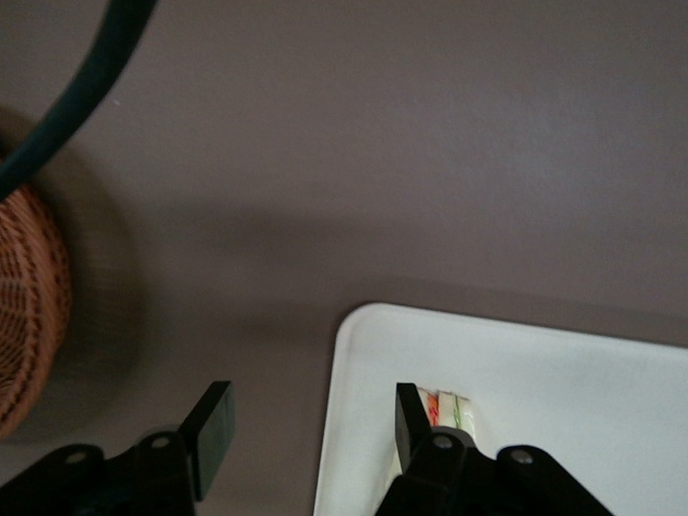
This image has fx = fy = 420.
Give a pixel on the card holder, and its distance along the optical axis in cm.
Not in view

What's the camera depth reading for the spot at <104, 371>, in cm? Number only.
35.9

